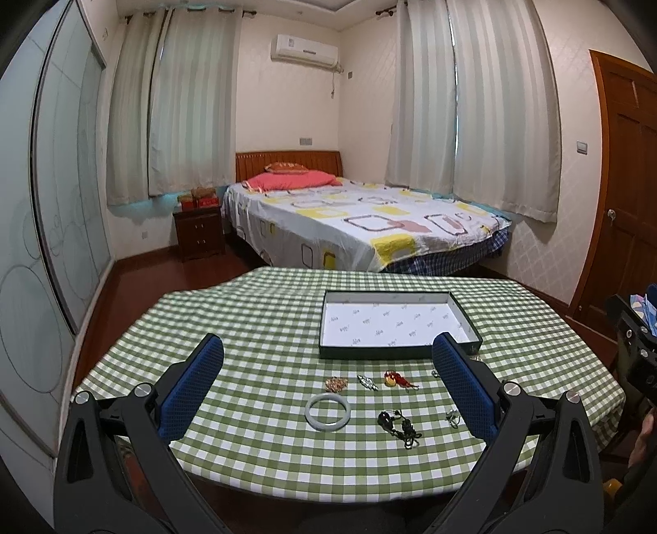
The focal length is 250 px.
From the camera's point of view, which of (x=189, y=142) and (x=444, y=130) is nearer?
(x=444, y=130)

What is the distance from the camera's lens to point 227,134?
2.146 metres

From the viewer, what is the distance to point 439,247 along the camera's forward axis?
1067mm

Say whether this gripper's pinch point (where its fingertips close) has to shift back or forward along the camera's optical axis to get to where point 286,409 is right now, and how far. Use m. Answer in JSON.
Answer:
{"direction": "forward", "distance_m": 0.211}

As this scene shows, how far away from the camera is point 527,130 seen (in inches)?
46.93

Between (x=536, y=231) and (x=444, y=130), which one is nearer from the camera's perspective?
(x=536, y=231)

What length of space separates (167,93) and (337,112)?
2.116m

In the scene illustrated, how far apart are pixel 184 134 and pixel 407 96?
218.1 cm

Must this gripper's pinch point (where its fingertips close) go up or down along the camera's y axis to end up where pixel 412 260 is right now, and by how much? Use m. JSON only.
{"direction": "up", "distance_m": 0.053}

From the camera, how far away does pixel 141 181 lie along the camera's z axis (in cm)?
177.8

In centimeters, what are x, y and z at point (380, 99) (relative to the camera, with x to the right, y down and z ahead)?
(56.9, -184.5, 235.2)

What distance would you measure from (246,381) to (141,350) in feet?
0.876

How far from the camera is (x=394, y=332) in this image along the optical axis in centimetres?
52.1

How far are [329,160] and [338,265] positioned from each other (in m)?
2.408

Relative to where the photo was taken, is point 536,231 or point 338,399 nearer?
point 338,399

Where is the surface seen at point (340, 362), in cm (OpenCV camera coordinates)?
(2.1, 17.9, 44.5)

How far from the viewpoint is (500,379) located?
364mm

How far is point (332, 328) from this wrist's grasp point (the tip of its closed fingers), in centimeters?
41.7

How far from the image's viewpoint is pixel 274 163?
259.6 centimetres

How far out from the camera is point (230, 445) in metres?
0.268

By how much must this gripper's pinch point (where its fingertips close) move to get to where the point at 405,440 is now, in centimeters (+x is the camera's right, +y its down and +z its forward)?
(10.8, 21.2, 15.3)

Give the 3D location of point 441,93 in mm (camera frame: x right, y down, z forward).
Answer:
(967, -1483, 1654)

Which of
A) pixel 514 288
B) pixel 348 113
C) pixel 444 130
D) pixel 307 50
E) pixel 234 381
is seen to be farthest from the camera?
pixel 348 113

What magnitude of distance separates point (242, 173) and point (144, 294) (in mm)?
1567

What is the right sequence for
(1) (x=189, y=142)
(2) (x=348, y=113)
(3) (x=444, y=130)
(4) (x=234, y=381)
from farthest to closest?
(2) (x=348, y=113)
(1) (x=189, y=142)
(3) (x=444, y=130)
(4) (x=234, y=381)

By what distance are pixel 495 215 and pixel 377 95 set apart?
185.4cm

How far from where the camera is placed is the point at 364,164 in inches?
110.71
